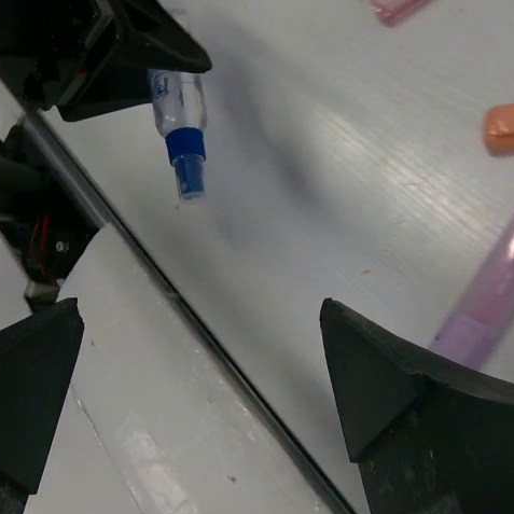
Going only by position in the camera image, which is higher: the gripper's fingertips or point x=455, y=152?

Point x=455, y=152 is higher in the camera image.

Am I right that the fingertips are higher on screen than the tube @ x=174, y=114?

No.

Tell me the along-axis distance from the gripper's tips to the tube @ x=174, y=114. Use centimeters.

Approximately 13.8 cm.

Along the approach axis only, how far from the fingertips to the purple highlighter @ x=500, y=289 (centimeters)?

About 4.2 cm along the axis.

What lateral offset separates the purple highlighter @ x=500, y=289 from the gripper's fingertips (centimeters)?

Maybe 14.8 cm to the right.

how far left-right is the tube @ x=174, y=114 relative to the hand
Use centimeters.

Approximately 2.0 cm to the left.

